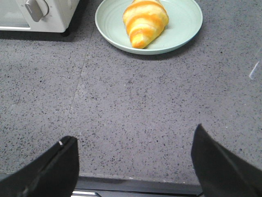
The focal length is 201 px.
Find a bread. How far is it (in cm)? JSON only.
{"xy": [144, 21], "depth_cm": 34.1}
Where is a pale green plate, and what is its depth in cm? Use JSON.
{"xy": [186, 20], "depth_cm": 39.1}
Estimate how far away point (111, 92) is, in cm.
31.1
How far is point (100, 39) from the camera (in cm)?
38.4
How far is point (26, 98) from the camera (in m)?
0.311
